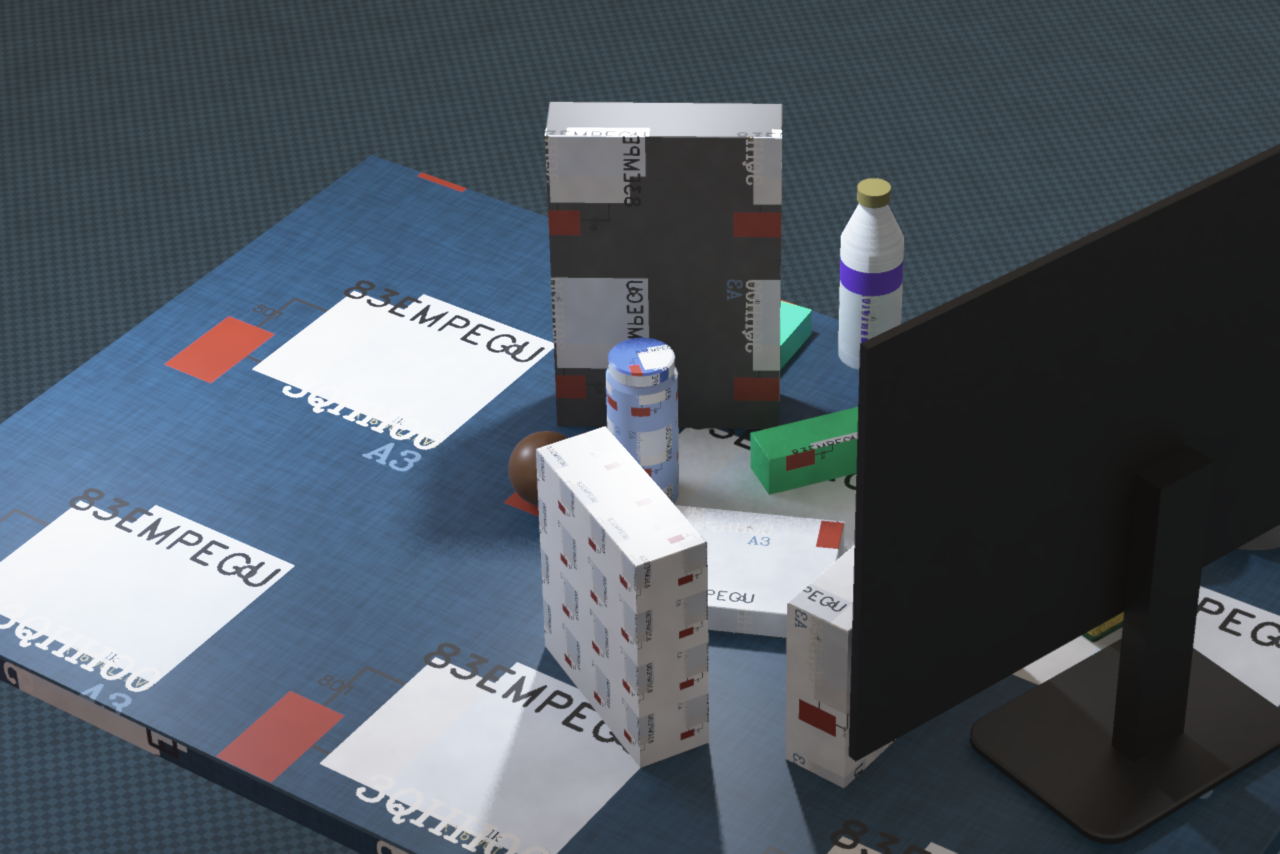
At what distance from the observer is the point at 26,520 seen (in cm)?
279.1

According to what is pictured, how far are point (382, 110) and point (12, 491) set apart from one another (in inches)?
78.78

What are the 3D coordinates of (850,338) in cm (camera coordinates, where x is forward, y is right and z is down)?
(293.6, 19.4, -8.2)

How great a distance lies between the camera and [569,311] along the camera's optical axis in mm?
2812

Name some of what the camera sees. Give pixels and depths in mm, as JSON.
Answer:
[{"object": "bottle", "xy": [869, 271], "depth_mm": 2884}, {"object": "box", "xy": [624, 595], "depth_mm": 2437}]

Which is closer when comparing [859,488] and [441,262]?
[859,488]

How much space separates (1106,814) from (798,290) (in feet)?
6.414

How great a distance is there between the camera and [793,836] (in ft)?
8.054

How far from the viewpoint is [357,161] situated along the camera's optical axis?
182.38 inches

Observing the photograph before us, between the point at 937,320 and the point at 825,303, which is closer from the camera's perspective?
the point at 937,320

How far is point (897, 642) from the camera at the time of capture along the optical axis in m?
2.270

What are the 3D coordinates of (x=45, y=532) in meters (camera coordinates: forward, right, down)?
(2.777, -0.518, 0.092)

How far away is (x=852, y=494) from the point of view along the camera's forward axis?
9.185ft

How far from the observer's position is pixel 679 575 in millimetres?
2425

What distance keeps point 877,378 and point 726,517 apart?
25.09 inches

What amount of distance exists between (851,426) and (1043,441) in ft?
1.830

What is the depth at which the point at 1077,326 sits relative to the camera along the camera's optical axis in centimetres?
222.5

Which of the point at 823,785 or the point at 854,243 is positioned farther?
the point at 854,243
